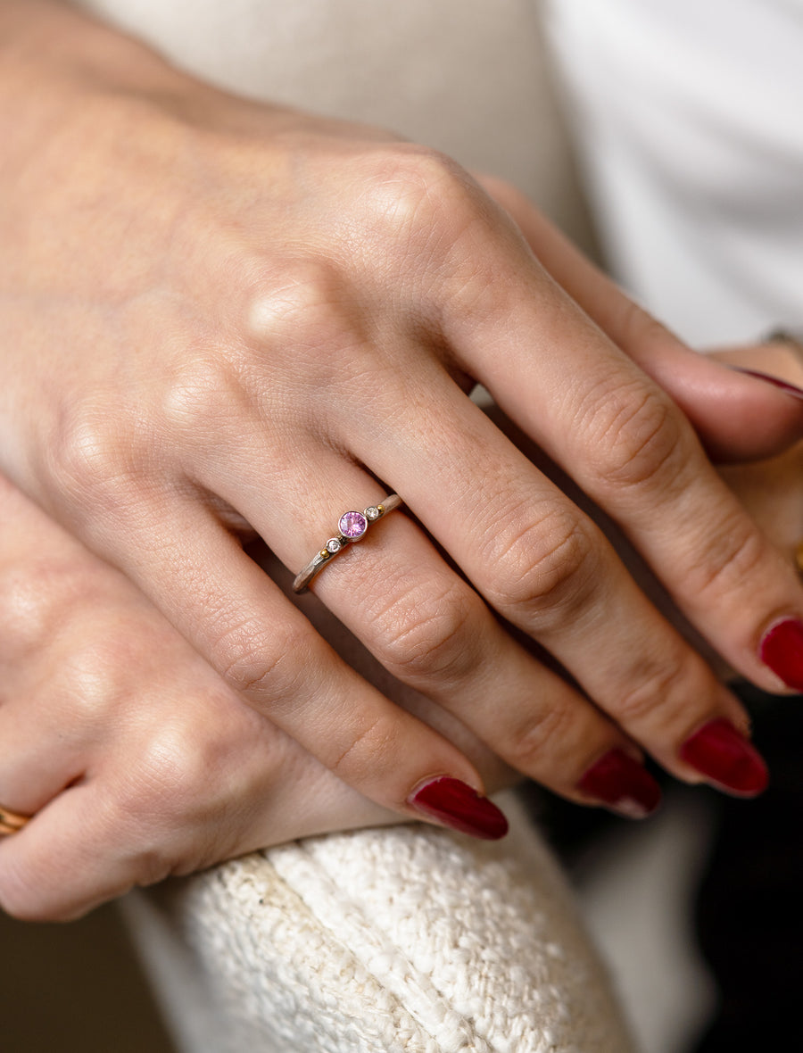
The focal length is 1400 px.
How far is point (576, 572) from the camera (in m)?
0.190
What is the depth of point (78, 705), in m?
0.195
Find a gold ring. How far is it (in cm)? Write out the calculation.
Location: (345, 537)
Edges: (293, 585), (397, 494)
Span in pixels = √((397 - 293)² + (585 - 494)²) = 138 px
True span ≈ 1.9 cm
Depth = focal length × true span / span in pixels = 1400 × 1.9 / 138 = 19.3 cm
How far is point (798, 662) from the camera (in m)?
0.207
